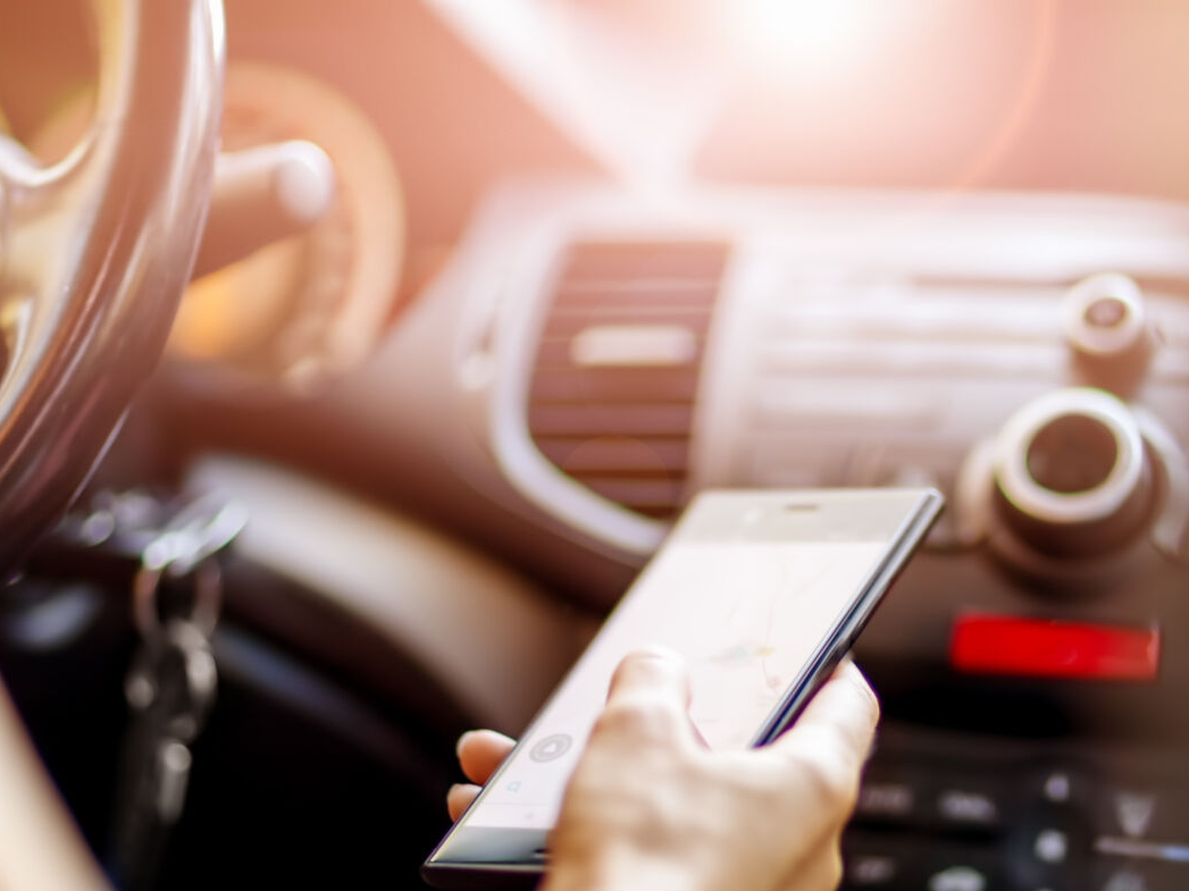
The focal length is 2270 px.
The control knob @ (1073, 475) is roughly 51 mm across.
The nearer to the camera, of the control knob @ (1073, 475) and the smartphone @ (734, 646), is the smartphone.
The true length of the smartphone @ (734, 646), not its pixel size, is 152 mm.
